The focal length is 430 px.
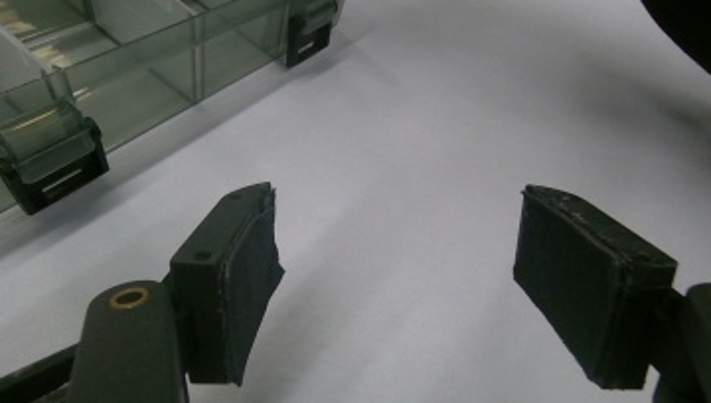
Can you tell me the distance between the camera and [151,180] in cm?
15.1

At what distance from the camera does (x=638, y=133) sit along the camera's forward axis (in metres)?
0.255

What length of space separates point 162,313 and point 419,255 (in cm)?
11.3

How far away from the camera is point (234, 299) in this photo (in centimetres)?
7.4

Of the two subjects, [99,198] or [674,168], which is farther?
[674,168]

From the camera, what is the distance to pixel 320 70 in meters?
0.208

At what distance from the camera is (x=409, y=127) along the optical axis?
203 millimetres

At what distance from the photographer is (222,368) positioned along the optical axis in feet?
0.239

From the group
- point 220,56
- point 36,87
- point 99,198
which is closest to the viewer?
point 36,87

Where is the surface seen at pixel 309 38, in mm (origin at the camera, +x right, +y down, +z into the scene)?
(-21, -73, 194)

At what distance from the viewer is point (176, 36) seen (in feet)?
0.456

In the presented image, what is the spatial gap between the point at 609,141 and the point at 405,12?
0.139 m

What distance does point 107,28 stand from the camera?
18.0 cm

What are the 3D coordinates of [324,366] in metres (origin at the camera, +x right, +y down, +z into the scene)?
(-0.009, 0.051, 0.131)

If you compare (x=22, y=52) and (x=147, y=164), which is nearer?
(x=22, y=52)

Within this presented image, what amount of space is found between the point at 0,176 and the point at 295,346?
0.308 feet

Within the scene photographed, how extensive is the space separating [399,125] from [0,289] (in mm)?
158

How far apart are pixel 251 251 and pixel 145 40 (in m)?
0.086

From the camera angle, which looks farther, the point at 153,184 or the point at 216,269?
the point at 153,184

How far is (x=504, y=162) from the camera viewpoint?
8.14 inches

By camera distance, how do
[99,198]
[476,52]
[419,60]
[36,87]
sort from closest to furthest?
[36,87]
[99,198]
[419,60]
[476,52]

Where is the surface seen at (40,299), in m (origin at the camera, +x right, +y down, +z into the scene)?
(-0.090, 0.028, 0.120)

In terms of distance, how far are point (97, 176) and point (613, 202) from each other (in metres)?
0.225
